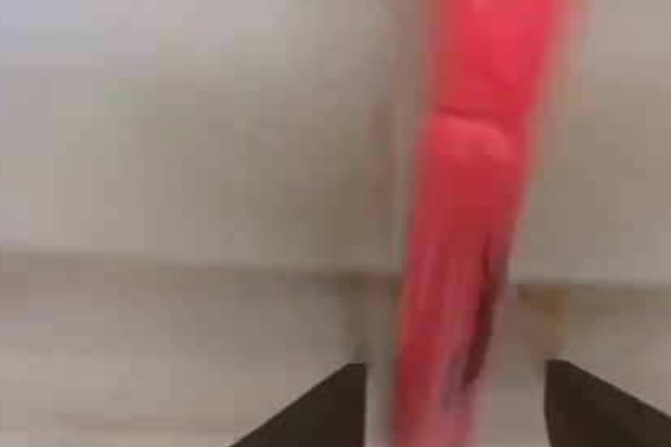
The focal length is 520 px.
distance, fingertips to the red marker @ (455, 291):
24 mm
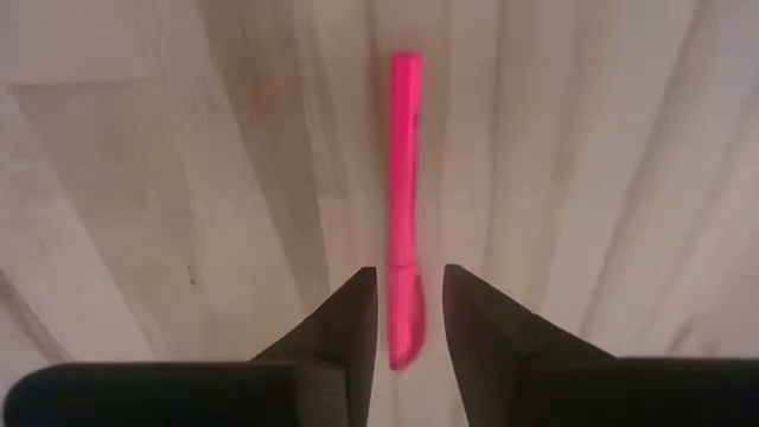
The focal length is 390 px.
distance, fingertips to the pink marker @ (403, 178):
40 mm
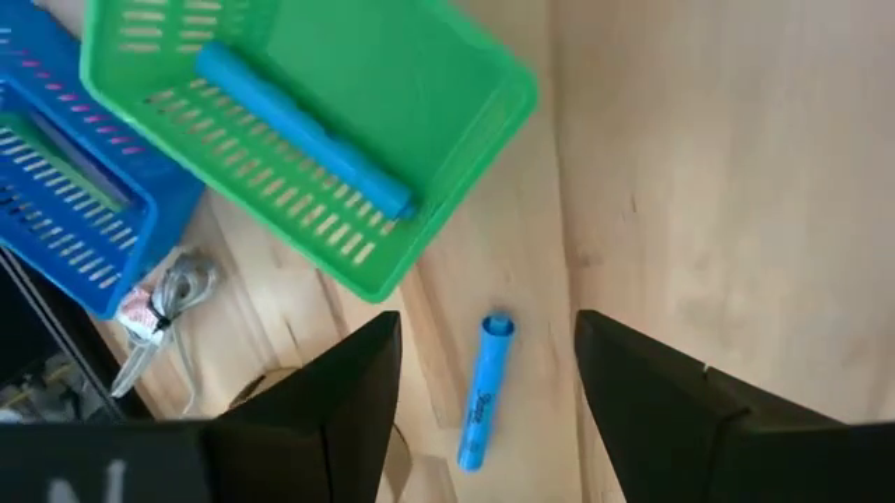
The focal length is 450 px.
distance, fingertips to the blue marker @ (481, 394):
158 mm
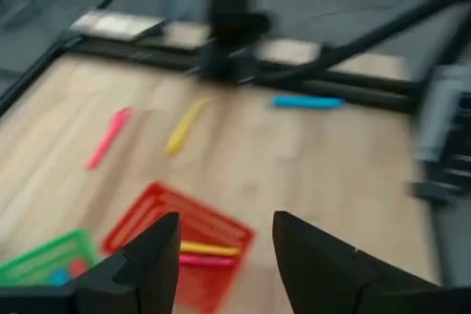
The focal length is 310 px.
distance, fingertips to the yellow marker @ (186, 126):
443 mm
